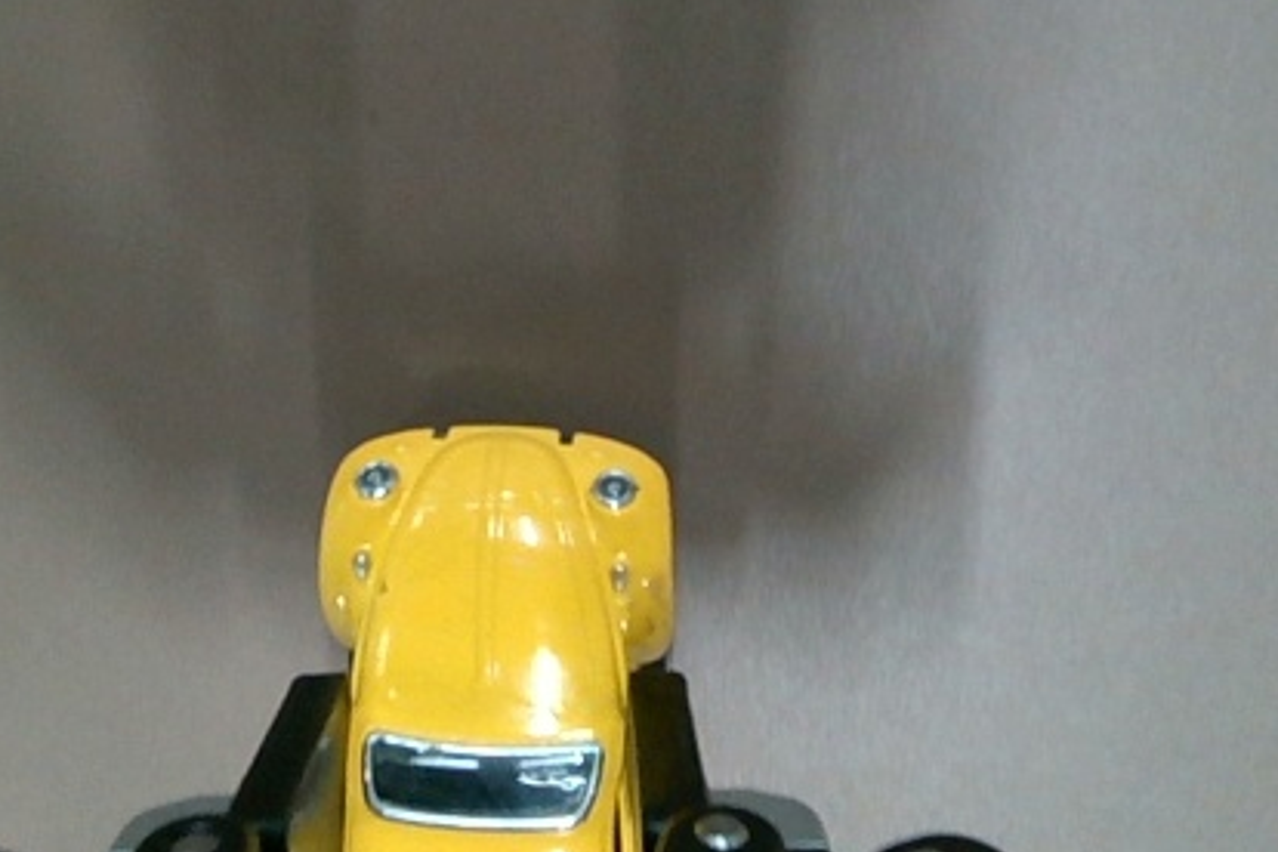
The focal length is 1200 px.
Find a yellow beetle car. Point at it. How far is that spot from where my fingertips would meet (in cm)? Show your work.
Where the fingertips would meet: at (490, 730), depth ≈ 16.4 cm
Yellow beetle car: at (495, 554), depth ≈ 14.5 cm
Forward = object depth − fingertip depth = 14.5 − 16.4 = -1.9 cm
Right of the fingertips ≈ 0.2 cm
Down from the fingertips ≈ -2.8 cm
Total distance = √(forward² + right² + down²) = √((-1.9)² + 0.2² + (-2.8)²) = 3.4 cm
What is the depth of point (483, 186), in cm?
16.3
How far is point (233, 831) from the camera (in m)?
0.12
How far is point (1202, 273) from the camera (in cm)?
15.5
